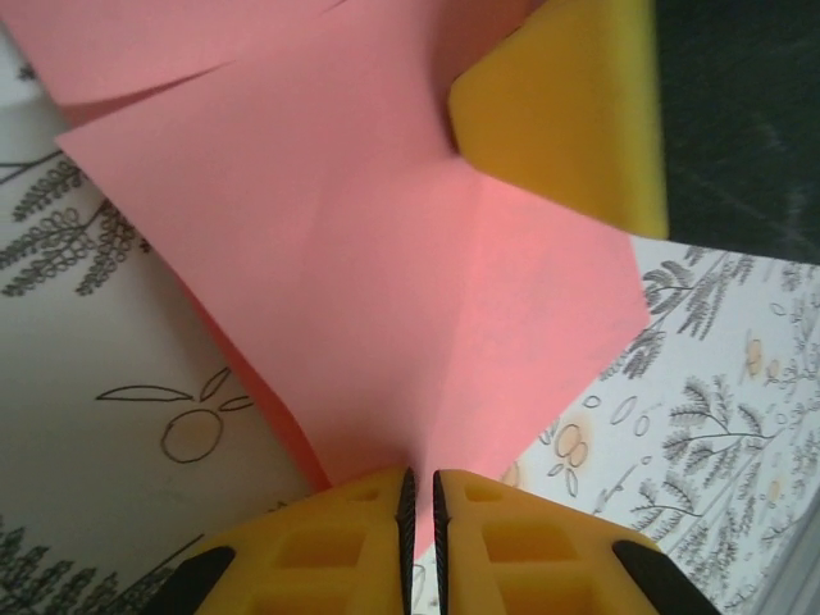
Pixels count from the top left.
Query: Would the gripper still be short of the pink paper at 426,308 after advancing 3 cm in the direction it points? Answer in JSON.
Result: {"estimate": false}
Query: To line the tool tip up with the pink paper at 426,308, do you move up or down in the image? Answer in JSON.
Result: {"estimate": "up"}
